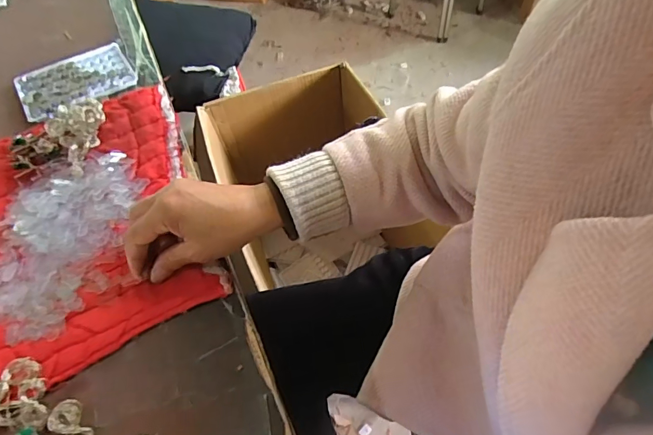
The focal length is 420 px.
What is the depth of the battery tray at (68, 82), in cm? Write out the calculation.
Edge pixels: (20, 102), (130, 63)
Real size ≈ 14.8 cm
Size in the image = √((130 - 20)² + (102 - 63)²) = 117 px
Depth = focal length × real size / size in the image = 420 × 14.8 / 117 = 53.1 cm
